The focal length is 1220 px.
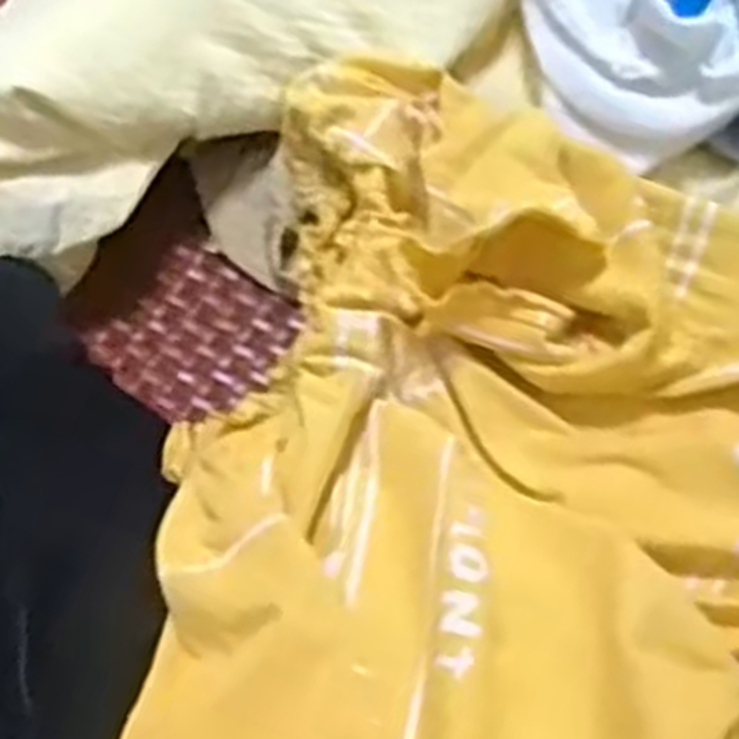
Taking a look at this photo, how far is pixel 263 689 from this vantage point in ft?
1.46

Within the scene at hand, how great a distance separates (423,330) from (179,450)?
5.00 inches

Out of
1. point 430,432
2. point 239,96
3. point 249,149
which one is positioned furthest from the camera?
point 249,149

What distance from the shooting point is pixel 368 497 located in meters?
0.53

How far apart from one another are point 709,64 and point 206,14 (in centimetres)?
23.9

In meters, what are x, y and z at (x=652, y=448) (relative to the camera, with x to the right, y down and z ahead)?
(0.129, 0.036, 0.547)

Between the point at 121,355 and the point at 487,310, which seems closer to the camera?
the point at 487,310

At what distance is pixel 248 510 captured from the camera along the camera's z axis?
0.52 metres

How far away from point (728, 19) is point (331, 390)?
244 millimetres

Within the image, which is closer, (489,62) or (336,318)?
(336,318)

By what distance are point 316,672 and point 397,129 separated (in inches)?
10.75

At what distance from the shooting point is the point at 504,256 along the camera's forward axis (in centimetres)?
55.4

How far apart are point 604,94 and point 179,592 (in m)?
0.30

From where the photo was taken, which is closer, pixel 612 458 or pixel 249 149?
pixel 612 458

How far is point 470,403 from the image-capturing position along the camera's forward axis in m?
0.57

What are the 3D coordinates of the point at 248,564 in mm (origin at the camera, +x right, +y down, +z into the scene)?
(-47, 76, 480)

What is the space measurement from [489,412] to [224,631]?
16.8 centimetres

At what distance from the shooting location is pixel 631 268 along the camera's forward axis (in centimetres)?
54.9

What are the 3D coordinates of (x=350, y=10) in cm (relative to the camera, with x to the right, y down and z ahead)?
(-0.9, -17.9, 60.4)

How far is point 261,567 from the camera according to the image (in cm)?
47.6

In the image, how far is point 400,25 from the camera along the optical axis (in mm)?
608

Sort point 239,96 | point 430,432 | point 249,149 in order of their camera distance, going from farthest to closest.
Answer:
point 249,149 → point 239,96 → point 430,432

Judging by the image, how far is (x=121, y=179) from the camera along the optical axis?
579 millimetres
